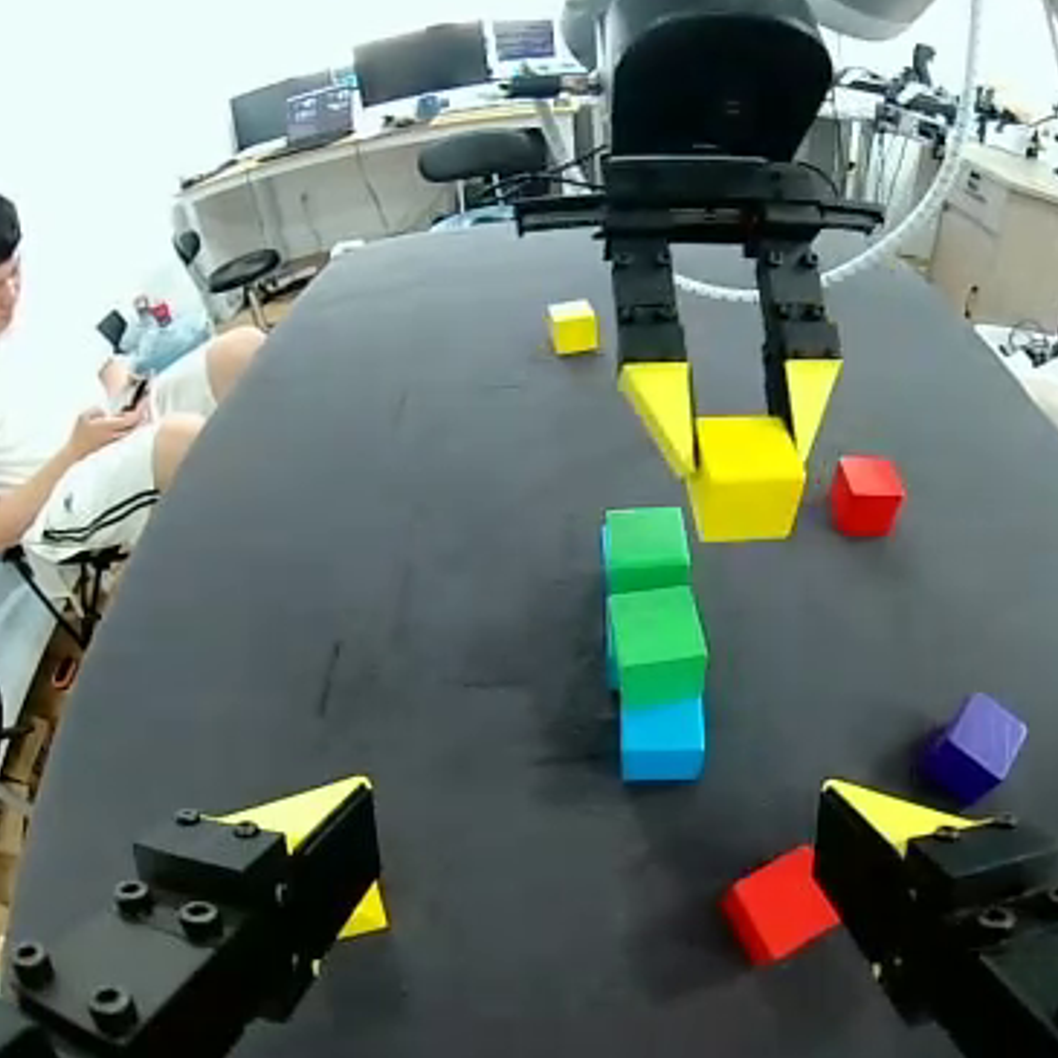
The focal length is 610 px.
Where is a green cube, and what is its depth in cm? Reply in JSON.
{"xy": [659, 647], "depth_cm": 20.2}
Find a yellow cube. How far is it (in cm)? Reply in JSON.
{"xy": [749, 479], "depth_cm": 17.8}
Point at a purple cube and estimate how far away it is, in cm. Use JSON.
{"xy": [966, 757], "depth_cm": 19.6}
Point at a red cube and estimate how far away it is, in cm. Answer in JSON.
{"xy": [865, 494], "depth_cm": 28.8}
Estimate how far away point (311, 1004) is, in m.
0.169
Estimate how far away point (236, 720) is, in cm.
25.2
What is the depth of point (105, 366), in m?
1.045
